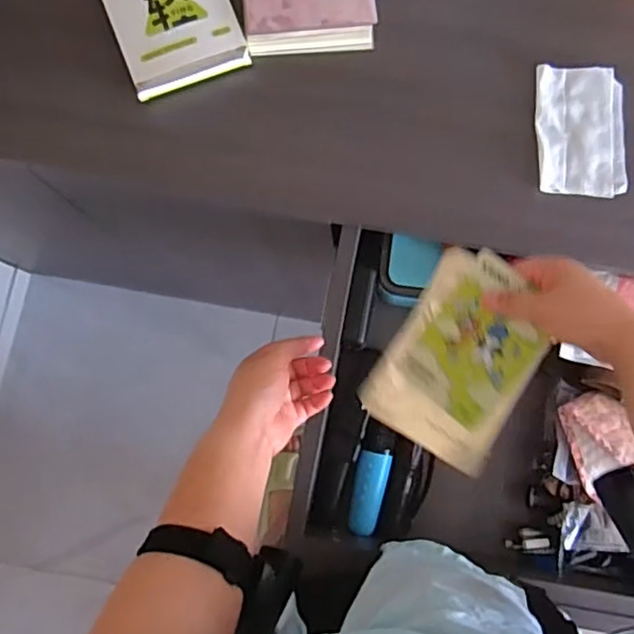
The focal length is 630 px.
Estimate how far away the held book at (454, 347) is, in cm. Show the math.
Endpoints: (514, 269), (408, 440)
Physical size ≈ 17.0 cm
Size in the image = √((514 - 408)² + (440 - 269)²) = 201 px
Distance = focal length × physical size / size in the image = 630 × 17.0 / 201 = 53.3 cm
